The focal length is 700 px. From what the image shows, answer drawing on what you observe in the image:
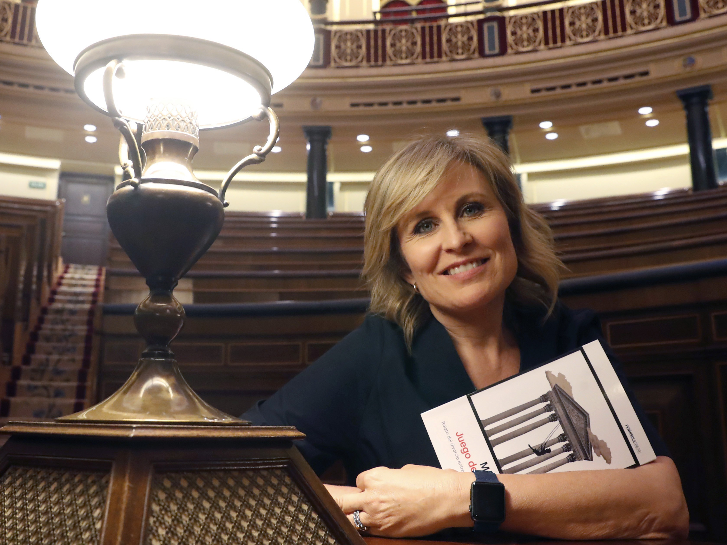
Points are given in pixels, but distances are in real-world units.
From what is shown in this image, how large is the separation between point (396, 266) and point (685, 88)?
25.5 feet

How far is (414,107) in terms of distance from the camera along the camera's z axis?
27.8 ft

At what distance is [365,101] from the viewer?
860cm

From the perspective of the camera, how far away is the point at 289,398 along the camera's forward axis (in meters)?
1.09

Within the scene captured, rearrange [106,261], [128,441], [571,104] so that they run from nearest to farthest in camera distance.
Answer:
[128,441] < [106,261] < [571,104]

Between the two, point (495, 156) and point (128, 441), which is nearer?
point (128, 441)

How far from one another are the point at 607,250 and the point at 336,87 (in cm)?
555

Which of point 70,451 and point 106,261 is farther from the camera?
point 106,261

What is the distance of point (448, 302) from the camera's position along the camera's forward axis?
3.53 ft

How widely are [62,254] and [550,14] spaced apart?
24.2 ft

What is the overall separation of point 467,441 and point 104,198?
10.3m

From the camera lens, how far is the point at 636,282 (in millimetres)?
2070

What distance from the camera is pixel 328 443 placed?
3.61 ft

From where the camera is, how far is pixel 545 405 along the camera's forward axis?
94 cm

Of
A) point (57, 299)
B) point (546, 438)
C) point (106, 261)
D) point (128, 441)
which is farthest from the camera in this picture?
point (106, 261)

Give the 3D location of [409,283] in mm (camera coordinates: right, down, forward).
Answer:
(78, 18, 1202)

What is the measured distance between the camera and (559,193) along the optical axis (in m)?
10.6

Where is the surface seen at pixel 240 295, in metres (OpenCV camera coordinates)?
(-0.72, 0.13, 4.05)

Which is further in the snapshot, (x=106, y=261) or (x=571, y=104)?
(x=571, y=104)

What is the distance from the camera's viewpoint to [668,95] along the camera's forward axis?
26.6 feet

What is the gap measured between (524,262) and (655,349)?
1.01 meters

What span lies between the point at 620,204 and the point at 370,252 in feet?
20.4

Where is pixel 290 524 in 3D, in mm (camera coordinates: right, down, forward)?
(-58, 197, 554)
